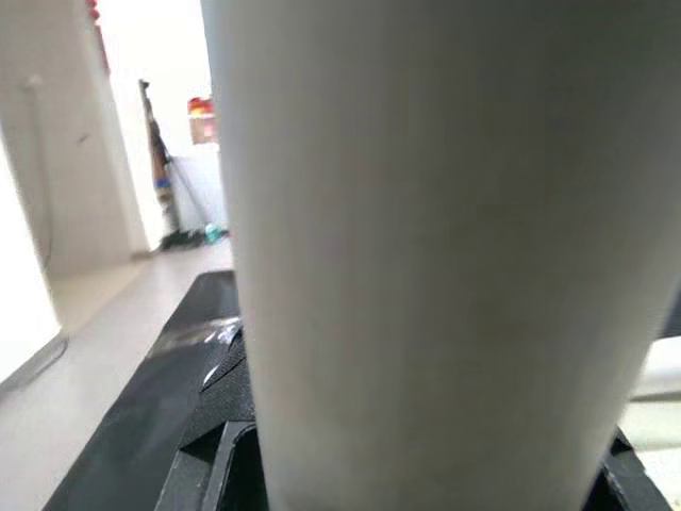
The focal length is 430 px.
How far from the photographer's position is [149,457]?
12.09 inches

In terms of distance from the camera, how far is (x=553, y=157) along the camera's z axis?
38mm

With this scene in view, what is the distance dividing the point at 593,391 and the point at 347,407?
0.029 m

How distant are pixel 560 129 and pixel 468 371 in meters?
0.026

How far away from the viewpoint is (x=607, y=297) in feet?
0.145

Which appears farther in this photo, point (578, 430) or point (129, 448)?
point (129, 448)

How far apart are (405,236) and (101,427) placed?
38.6cm

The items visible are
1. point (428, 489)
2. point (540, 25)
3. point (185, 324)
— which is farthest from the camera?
point (185, 324)

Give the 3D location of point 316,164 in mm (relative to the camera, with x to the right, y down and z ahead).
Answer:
(-2, -8, 41)

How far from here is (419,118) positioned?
0.037 meters

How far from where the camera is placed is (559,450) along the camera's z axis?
54mm

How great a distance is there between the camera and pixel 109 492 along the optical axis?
280 mm

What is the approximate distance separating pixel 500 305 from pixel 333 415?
0.081 feet

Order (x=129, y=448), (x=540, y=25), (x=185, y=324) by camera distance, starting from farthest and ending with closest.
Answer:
(x=185, y=324) > (x=129, y=448) > (x=540, y=25)

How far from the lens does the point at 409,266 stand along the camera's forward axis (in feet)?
0.140

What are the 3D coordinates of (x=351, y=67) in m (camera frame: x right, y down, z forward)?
(0.001, -0.016, 0.037)

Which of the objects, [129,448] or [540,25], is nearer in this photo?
[540,25]

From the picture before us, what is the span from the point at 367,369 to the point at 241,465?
0.030 meters

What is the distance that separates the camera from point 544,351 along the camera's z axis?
0.150ft

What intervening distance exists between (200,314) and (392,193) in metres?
0.539

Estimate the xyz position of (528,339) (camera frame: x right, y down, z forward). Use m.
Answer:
(0.020, 0.010, 0.045)

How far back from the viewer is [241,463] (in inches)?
2.51
